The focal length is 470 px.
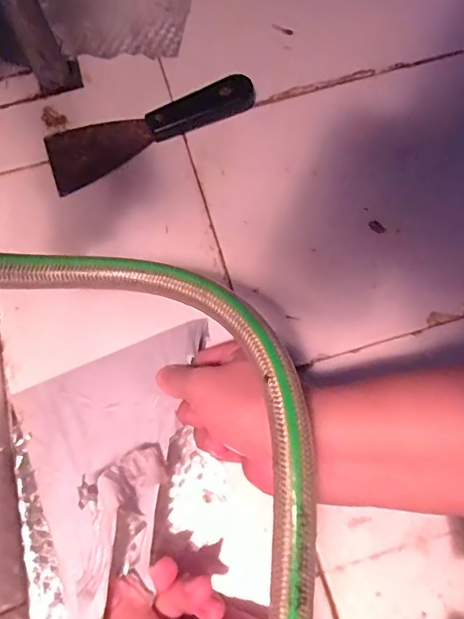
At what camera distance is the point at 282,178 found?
1.365 ft

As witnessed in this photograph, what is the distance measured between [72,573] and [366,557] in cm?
18.4

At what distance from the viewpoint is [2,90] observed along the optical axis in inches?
18.27

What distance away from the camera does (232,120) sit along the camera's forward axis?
43.6 cm

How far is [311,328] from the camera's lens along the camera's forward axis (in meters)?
0.367

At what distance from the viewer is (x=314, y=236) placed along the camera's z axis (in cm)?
39.3

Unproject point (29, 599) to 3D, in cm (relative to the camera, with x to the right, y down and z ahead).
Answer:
(-13.0, 18.6, 30.4)

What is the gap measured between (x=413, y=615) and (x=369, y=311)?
0.666 feet

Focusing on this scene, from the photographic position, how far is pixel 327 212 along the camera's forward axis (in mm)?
401

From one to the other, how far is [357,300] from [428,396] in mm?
156

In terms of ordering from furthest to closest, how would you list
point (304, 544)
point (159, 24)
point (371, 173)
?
point (159, 24), point (371, 173), point (304, 544)

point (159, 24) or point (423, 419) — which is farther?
point (159, 24)

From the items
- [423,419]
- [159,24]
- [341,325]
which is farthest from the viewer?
[159,24]

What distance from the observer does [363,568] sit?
30.8 cm

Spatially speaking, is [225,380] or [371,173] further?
[371,173]

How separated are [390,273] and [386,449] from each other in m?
0.190

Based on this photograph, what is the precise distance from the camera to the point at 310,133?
429 mm

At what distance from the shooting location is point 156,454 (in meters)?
0.288

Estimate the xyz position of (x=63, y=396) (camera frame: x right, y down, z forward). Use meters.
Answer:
(-0.123, 0.063, 0.347)

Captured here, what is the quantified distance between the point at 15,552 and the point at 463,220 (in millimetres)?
421

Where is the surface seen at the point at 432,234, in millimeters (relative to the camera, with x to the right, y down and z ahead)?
(166, -62, 393)

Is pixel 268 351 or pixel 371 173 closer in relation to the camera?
pixel 268 351

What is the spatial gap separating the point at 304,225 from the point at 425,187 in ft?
0.372
